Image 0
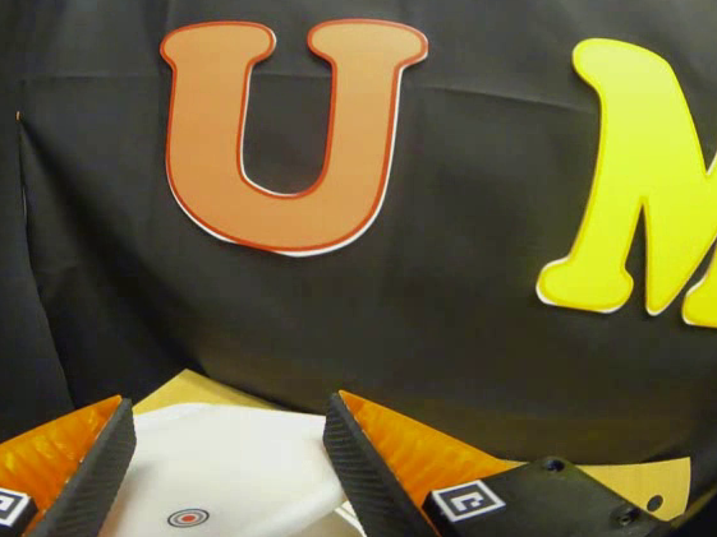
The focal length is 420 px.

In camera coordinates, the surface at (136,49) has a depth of 31 cm.
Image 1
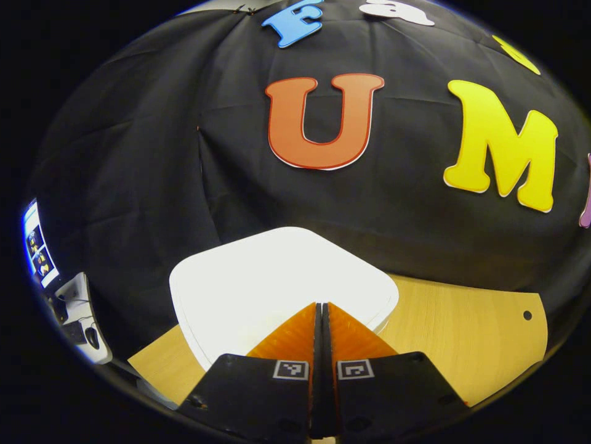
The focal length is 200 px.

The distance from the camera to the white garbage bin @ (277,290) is 21 cm.
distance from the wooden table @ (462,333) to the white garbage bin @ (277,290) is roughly 47 cm
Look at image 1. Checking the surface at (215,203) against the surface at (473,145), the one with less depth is the surface at (473,145).
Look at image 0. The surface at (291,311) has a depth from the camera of 35 cm.
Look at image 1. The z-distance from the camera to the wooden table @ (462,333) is 27 cm.
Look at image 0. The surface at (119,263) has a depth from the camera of 37 cm.
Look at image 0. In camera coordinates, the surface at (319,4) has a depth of 27 cm.
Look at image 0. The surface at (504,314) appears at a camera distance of 31 cm.
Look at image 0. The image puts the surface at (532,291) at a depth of 30 cm.
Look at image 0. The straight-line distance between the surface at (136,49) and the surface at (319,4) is 20 cm.
